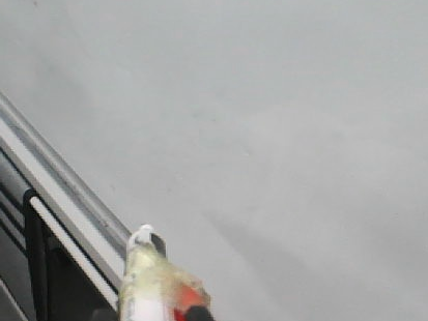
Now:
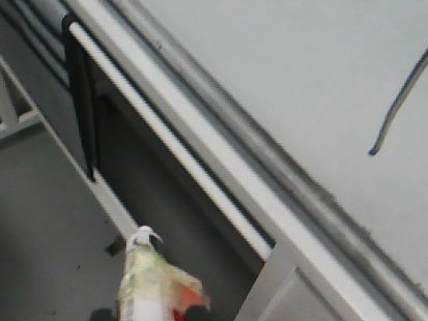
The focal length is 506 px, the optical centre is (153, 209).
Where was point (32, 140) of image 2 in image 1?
out of view
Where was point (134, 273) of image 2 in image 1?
moved
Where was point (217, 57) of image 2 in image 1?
hidden
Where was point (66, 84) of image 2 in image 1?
[23, 247]
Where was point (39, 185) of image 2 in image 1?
out of view
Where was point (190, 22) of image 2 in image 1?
[130, 206]
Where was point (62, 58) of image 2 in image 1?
[21, 225]
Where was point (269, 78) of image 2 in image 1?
[192, 253]
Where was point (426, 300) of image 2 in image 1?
out of view
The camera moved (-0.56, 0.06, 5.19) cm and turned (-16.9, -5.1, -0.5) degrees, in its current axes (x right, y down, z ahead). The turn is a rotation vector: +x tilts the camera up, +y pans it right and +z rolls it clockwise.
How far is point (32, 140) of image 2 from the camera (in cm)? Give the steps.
Match in image 1: out of view, so can't triangulate
Depth by eye ≈ 133.6 cm
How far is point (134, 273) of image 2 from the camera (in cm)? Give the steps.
Match in image 1: it moved, so can't triangulate
Depth by eye ≈ 14.6 cm
